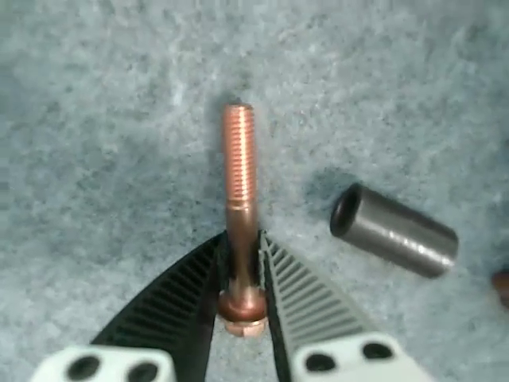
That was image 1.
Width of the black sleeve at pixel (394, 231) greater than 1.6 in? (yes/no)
No
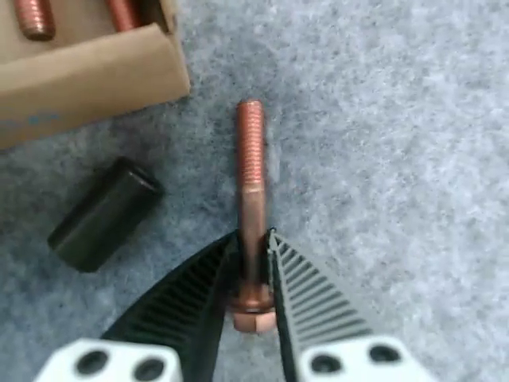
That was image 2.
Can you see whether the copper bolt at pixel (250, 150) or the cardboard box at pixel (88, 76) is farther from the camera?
The copper bolt
